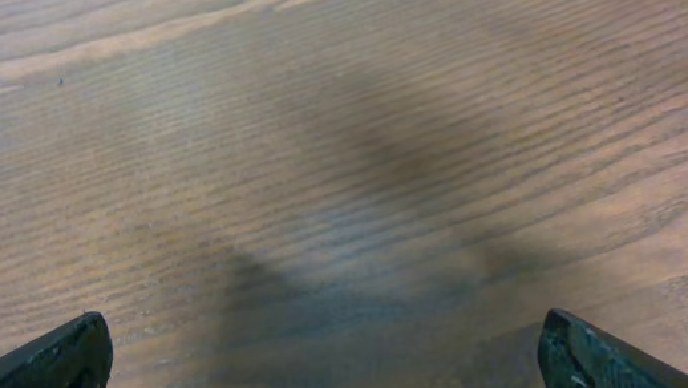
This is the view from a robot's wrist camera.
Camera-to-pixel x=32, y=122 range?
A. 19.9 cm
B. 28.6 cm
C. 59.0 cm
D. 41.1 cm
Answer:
A. 19.9 cm
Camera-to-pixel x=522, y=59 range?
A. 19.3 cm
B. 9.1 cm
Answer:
A. 19.3 cm
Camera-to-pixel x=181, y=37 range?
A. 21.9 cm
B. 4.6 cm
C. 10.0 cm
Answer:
A. 21.9 cm
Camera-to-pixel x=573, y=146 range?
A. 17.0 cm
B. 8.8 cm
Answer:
A. 17.0 cm
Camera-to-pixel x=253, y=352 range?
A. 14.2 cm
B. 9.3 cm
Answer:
A. 14.2 cm
